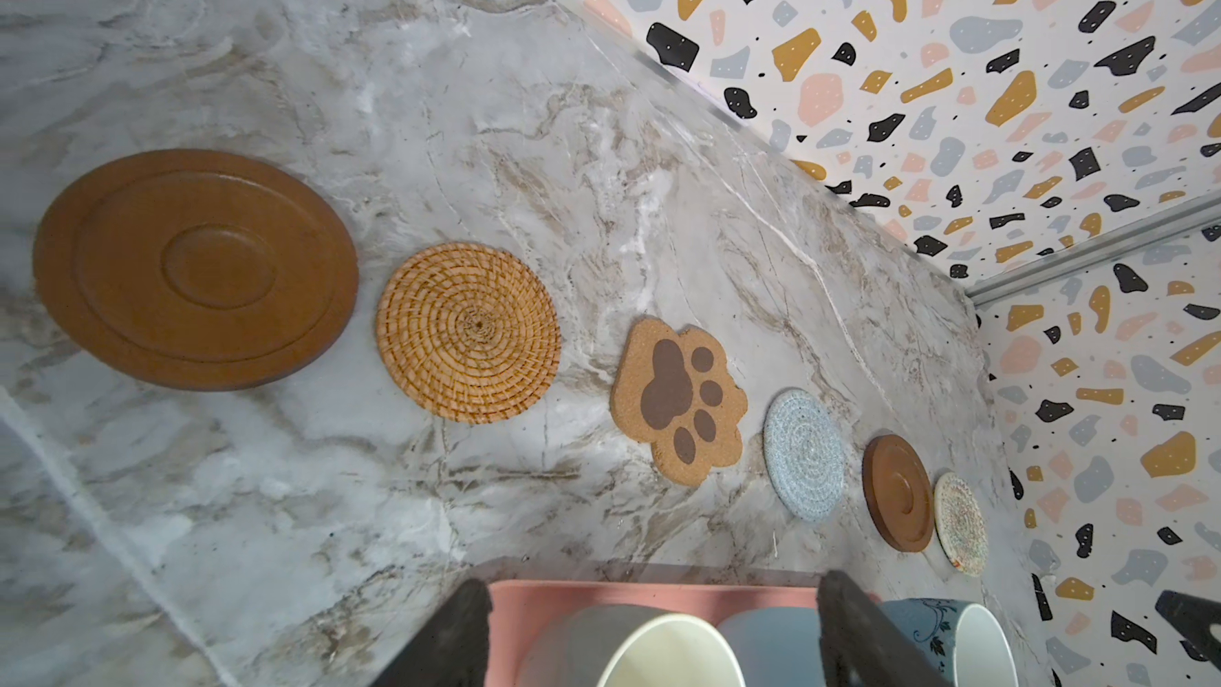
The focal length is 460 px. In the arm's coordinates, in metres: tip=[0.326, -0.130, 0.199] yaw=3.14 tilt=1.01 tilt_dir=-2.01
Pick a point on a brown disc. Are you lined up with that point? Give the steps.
Brown disc: pixel (195, 260)
Going straight down, the gripper lands at: (437, 581)
Offset right in the image ≈ -0.128 m
Offset up in the image ≈ 0.128 m
Image right, in the arm's axes = (cos(yaw), sin(yaw)) = (cos(3.14), sin(3.14)) = (-1.000, 0.002)
Image up, in the arm's axes = (-sin(yaw), cos(yaw)) = (-0.002, -1.000)
Move = offset right × image right + offset up × image up = -0.128 × (-1.000, 0.002) + 0.128 × (-0.002, -1.000) = (0.128, -0.128) m
Goal = tip + move = (0.326, -0.130) + (0.128, -0.128) = (0.454, -0.258) m
Distance to move = √(0.128² + (-0.128)²) = 0.181 m
Lined up (within 0.02 m)? 0.181 ≥ 0.02, so no
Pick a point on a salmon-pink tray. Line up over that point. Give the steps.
Salmon-pink tray: pixel (530, 601)
Going straight down, the gripper lands at: (437, 581)
Offset right in the image ≈ 0.047 m
Offset up in the image ≈ -0.011 m
Image right, in the arm's axes = (cos(yaw), sin(yaw)) = (cos(3.14), sin(3.14)) = (-1.000, 0.002)
Image up, in the arm's axes = (-sin(yaw), cos(yaw)) = (-0.002, -1.000)
Move = offset right × image right + offset up × image up = 0.047 × (-1.000, 0.002) + (-0.011) × (-0.002, -1.000) = (-0.047, 0.011) m
Goal = tip + move = (0.326, -0.130) + (-0.047, 0.011) = (0.279, -0.119) m
Distance to move = √((-0.047)² + 0.011²) = 0.048 m
Lined up before moving (within 0.02 m)? 0.048 ≥ 0.02, so no
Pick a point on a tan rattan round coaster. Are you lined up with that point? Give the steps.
Tan rattan round coaster: pixel (465, 314)
Going straight down, the gripper lands at: (437, 581)
Offset right in the image ≈ -0.009 m, after correcting for the viewing angle (in raw pixels, the point is right of the landing spot)
Offset up in the image ≈ 0.134 m
Image right, in the arm's axes = (cos(yaw), sin(yaw)) = (cos(3.14), sin(3.14)) = (-1.000, 0.002)
Image up, in the arm's axes = (-sin(yaw), cos(yaw)) = (-0.002, -1.000)
Move = offset right × image right + offset up × image up = -0.009 × (-1.000, 0.002) + 0.134 × (-0.002, -1.000) = (0.009, -0.134) m
Goal = tip + move = (0.326, -0.130) + (0.009, -0.134) = (0.335, -0.264) m
Distance to move = √(0.009² + (-0.134)²) = 0.134 m
Lined up (within 0.02 m)? 0.134 ≥ 0.02, so no
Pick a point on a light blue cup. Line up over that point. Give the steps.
Light blue cup: pixel (772, 636)
Going straight down, the gripper lands at: (437, 581)
Offset right in the image ≈ 0.184 m
Offset up in the image ≈ -0.033 m
Image right, in the arm's axes = (cos(yaw), sin(yaw)) = (cos(3.14), sin(3.14)) = (-1.000, 0.002)
Image up, in the arm's axes = (-sin(yaw), cos(yaw)) = (-0.002, -1.000)
Move = offset right × image right + offset up × image up = 0.184 × (-1.000, 0.002) + (-0.033) × (-0.002, -1.000) = (-0.184, 0.033) m
Goal = tip + move = (0.326, -0.130) + (-0.184, 0.033) = (0.142, -0.097) m
Distance to move = √((-0.184)² + 0.033²) = 0.187 m
Lined up before moving (within 0.02 m)? 0.187 ≥ 0.02, so no
